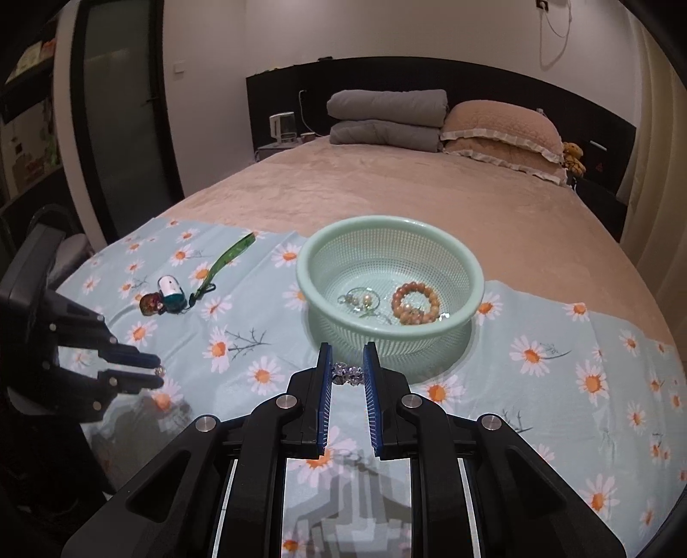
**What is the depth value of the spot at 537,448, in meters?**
Approximately 0.172 m.

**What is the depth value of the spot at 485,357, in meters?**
Approximately 0.262 m.

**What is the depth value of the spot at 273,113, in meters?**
Approximately 1.807 m.

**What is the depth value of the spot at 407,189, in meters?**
Approximately 0.665 m.

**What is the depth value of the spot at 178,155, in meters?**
Approximately 1.475 m.

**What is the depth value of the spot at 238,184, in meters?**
Approximately 0.804 m.

